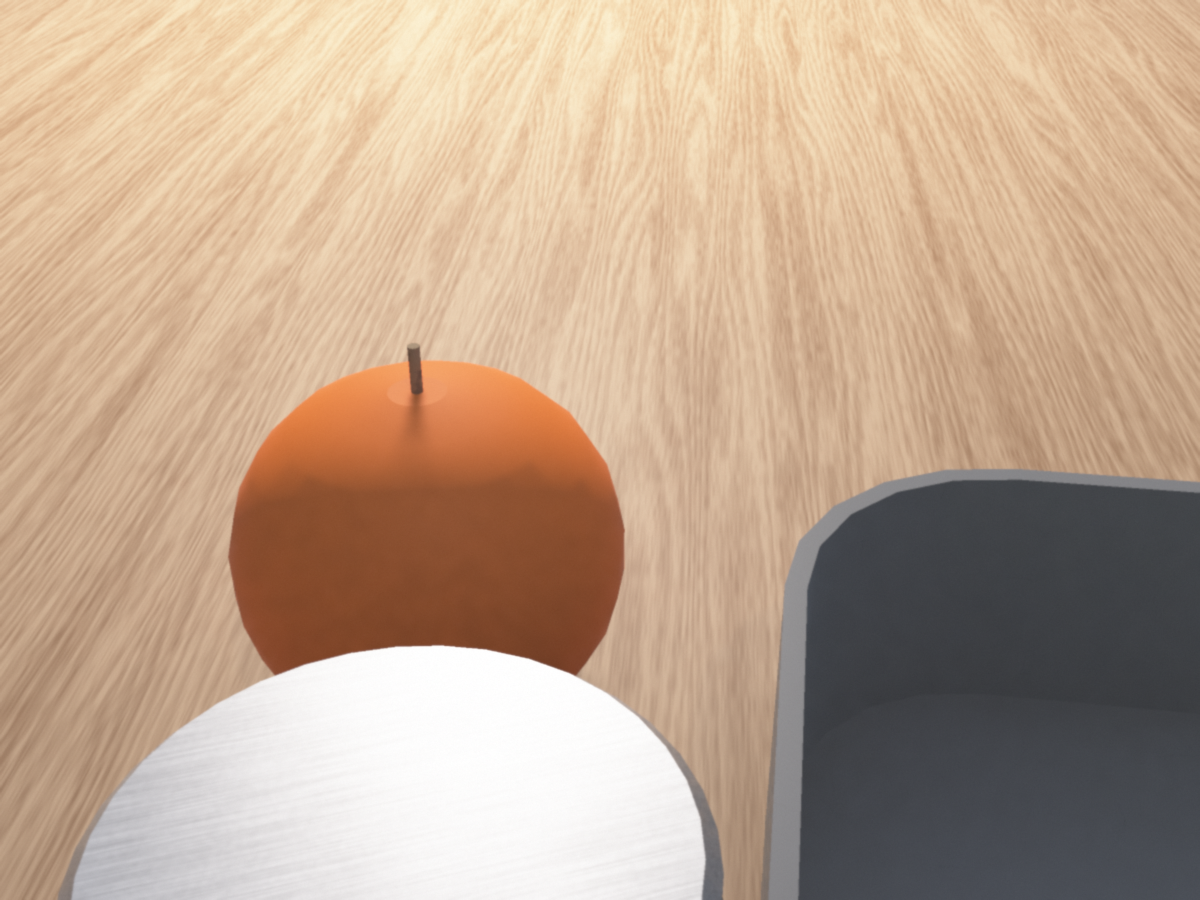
<question>Tell me the distance between the camera and point (1010,756). Answer in cm.</question>
<answer>29.1 centimeters</answer>
<question>Need to know if point (869,653) is further from the camera than point (448,898). True or false?</question>
<answer>true</answer>
<question>Looking at this photo, would you say point (1089,689) is nearer to the camera than point (142,847)? True or false?</question>
<answer>false</answer>
<question>How far away from the viewer does point (293,863) sit? Answer in cm.</question>
<answer>14.2 centimeters</answer>
